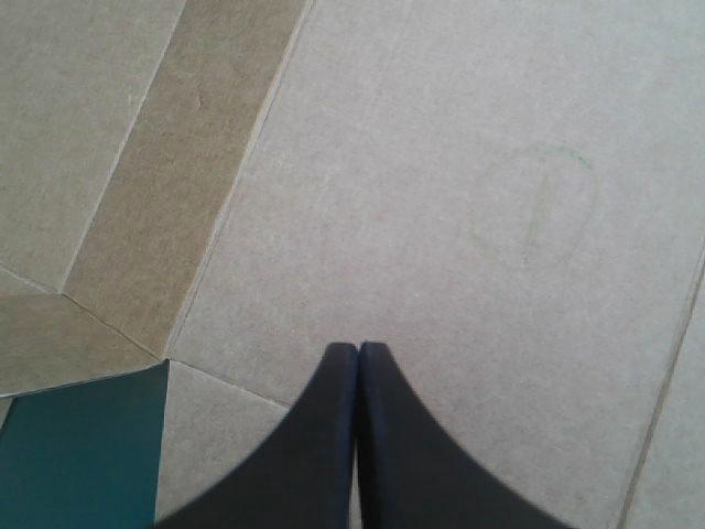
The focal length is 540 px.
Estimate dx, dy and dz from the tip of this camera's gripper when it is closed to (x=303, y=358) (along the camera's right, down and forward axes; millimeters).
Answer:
(-21, 17, 102)

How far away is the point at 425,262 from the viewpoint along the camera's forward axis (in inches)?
8.82

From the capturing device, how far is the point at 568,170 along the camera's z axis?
223 mm

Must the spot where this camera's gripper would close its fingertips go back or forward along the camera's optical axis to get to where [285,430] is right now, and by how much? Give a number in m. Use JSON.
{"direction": "back", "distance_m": 0.039}

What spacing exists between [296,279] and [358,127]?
2.84 inches

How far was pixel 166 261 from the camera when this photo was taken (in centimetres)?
25.0

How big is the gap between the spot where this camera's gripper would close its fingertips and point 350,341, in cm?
10.1

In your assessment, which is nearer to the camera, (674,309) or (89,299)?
(674,309)

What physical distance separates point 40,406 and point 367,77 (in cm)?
21.4

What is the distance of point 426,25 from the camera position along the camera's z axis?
24.7 cm

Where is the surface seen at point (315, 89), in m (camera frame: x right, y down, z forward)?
(-0.016, -0.068, 0.247)

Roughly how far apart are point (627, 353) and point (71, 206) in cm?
27.8

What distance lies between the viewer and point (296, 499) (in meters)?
0.064

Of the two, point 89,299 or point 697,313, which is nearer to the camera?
point 697,313

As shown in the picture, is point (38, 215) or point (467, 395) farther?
point (38, 215)

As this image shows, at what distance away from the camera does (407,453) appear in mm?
77

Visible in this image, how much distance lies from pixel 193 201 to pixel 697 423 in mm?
222

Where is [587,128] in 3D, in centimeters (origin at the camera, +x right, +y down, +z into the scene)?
(9.7, -4.5, 22.5)

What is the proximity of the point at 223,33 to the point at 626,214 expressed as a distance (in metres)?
0.207

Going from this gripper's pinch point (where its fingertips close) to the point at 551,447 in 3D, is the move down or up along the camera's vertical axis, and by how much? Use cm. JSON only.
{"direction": "down", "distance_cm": 4.6}

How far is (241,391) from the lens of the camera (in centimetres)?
22.7

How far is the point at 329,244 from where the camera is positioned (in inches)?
9.11

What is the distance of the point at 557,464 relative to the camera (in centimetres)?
20.4

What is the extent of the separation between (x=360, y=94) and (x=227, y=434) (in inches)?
6.16

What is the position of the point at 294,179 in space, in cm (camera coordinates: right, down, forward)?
(-2.5, -2.6, 24.0)
